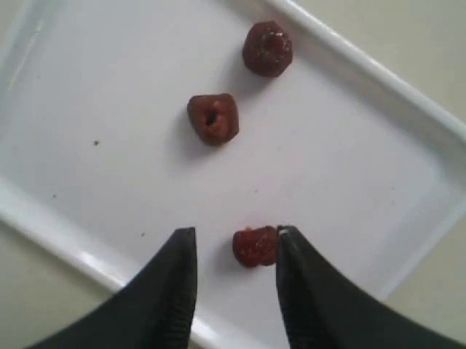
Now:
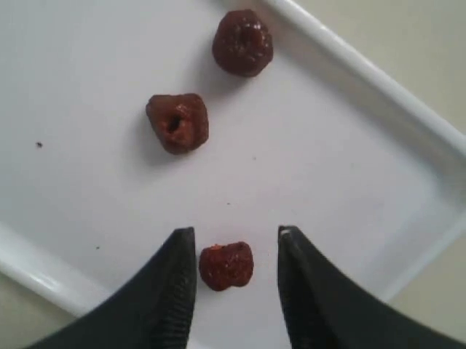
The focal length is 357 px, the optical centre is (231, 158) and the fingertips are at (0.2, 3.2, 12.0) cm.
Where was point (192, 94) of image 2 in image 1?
[225, 93]
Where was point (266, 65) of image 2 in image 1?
[287, 67]
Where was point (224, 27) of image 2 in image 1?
[252, 36]
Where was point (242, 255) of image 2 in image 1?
[270, 236]
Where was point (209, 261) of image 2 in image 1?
[241, 241]
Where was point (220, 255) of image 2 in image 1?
[252, 235]
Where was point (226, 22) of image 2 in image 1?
[254, 31]
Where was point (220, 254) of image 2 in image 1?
[251, 235]
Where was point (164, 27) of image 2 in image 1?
[201, 38]
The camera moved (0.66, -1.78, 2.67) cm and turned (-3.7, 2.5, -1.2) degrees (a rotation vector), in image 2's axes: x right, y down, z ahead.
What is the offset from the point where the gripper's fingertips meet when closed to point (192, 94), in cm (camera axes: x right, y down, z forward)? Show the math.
Same point in image 1: (225, 93)
Lens distortion: small
With the camera's turn undone = (225, 93) rotated by (3.7, -2.5, 1.2) degrees = (211, 68)
Disparity in y = 68 - 94 = -26 px
Pixels from centre = 68 - 158 = -90 px
Depth = (focal length * move down - pixels from centre * move ahead) / disparity = (357 * (-1.78) - (-90) * 2.67) / (-26) = (-635.46 - (-240.3)) / (-26) = -395.16 / (-26) = 15.2 cm
Right of the camera = (x - centre x) * depth / focal length = (192 - 231) * 15.2 / 357 = -1.7 cm
Down from the camera = (y - centre y) * depth / focal length = (94 - 158) * 15.2 / 357 = -2.7 cm
Offset = (right, down, depth) - fingertips = (-1.7, -2.7, 15.2) - (0.2, 3.2, 12.0) = (-1.9, -5.9, 3.2) cm
If I closed now, would that point be between the fingertips? no
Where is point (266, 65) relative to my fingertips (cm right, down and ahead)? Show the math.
Same point in image 1: (287, 67)
Lens distortion: small
With the camera's turn undone = (287, 67) rotated by (3.7, -2.5, 1.2) degrees = (274, 44)
Disparity in y = 44 - 65 = -21 px
Pixels from centre = 44 - 158 = -114 px
Depth = (focal length * move down - pixels from centre * move ahead) / disparity = (357 * (-1.78) - (-114) * 2.67) / (-21) = (-635.46 - (-304.38)) / (-21) = -331.08 / (-21) = 15.8 cm
Right of the camera = (x - centre x) * depth / focal length = (266 - 231) * 15.8 / 357 = 1.5 cm
Down from the camera = (y - centre y) * depth / focal length = (65 - 158) * 15.8 / 357 = -4.1 cm
Offset = (right, down, depth) - fingertips = (1.5, -4.1, 15.8) - (0.2, 3.2, 12.0) = (1.3, -7.3, 3.8) cm
If I closed now, would that point be between the fingertips? no
